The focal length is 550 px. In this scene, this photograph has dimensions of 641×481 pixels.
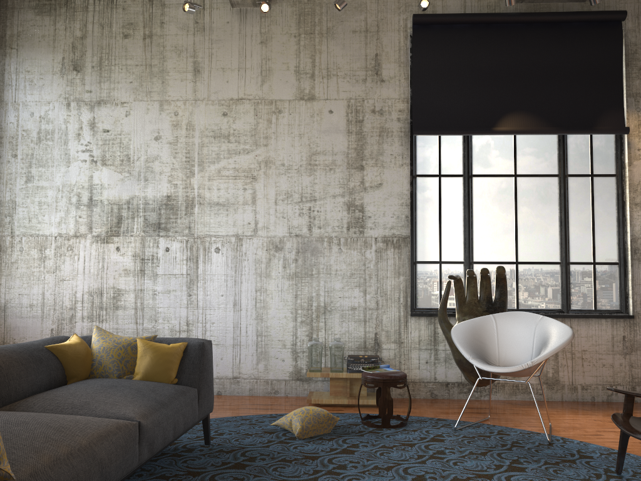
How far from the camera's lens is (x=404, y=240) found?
649 cm

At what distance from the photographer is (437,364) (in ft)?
20.9

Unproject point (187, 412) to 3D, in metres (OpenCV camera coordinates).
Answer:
(-0.88, 1.01, 3.66)

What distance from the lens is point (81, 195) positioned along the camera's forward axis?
264 inches

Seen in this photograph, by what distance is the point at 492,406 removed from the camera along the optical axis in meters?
5.95

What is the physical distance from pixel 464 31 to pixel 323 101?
186cm

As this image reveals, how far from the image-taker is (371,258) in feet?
21.3

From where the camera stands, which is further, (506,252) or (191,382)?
(506,252)

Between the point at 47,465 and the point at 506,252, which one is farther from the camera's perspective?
the point at 506,252

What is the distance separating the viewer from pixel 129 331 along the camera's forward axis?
656 centimetres

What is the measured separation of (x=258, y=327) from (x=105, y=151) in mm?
2829

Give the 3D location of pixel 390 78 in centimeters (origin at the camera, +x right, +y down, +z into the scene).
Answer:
(84, -215, 663)

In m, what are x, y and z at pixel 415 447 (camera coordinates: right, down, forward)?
(0.73, 1.46, 4.28)

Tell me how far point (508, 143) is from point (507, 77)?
772mm

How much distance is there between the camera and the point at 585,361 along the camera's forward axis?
20.7 feet

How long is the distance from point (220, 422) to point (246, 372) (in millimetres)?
1415

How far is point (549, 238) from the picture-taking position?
6516 millimetres

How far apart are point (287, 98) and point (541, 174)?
3156mm

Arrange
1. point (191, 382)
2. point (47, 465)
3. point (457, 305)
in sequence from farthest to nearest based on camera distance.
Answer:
point (457, 305), point (191, 382), point (47, 465)

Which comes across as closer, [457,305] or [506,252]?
[457,305]

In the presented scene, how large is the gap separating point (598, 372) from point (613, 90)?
3.27 meters

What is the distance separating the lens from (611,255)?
6.47 m

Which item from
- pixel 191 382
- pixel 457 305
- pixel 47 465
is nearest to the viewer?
pixel 47 465
